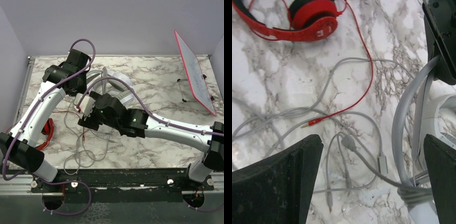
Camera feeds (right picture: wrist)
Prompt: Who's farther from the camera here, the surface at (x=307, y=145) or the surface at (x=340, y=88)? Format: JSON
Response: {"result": "surface at (x=340, y=88)"}

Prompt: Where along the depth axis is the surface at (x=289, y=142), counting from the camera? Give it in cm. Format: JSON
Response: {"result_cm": 38.0}

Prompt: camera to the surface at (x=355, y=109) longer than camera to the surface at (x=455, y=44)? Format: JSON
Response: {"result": true}

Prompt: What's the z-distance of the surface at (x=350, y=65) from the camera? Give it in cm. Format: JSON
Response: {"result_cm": 43.6}

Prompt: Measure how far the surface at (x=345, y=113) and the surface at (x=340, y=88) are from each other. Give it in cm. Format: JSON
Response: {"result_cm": 5.3}

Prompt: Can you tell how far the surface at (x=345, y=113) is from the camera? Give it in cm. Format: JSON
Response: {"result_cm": 41.1}

